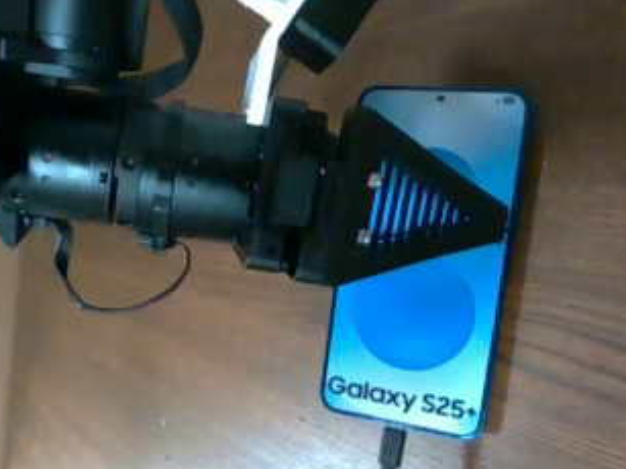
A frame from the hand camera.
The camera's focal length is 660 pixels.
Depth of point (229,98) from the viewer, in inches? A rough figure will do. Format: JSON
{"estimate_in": 20}

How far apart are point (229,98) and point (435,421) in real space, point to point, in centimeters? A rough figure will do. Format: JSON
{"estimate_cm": 30}

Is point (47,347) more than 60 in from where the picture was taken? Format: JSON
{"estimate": false}

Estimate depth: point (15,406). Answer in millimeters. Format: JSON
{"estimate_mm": 871}

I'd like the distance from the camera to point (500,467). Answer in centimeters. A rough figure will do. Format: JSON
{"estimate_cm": 31}

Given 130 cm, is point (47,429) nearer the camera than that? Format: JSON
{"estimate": true}

